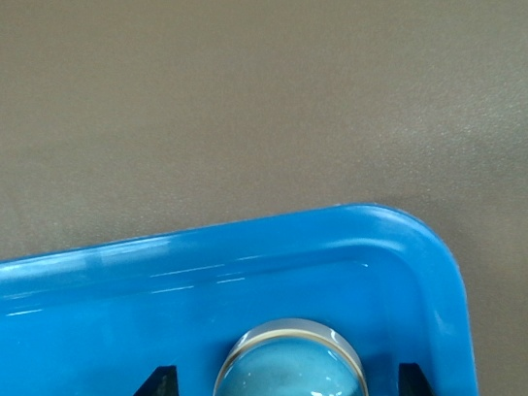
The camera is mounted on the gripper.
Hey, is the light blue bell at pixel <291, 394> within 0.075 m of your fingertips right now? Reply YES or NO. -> YES
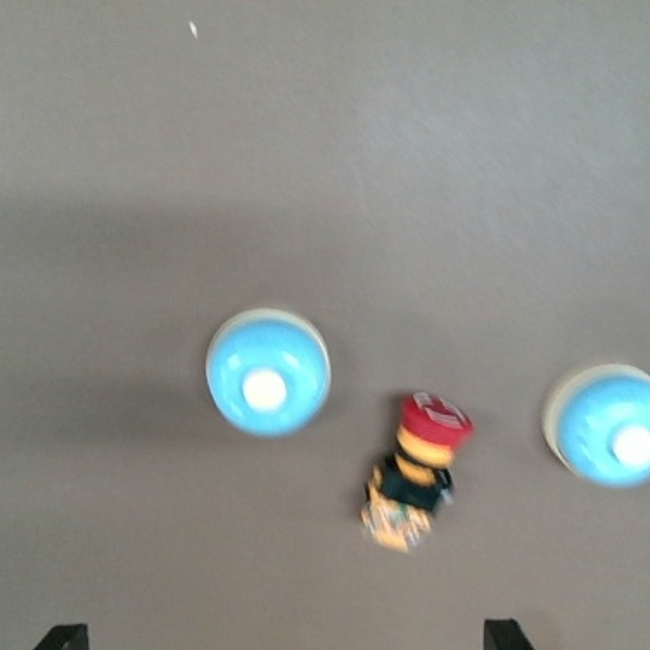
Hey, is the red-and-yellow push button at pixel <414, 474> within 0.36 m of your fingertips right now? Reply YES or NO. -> YES
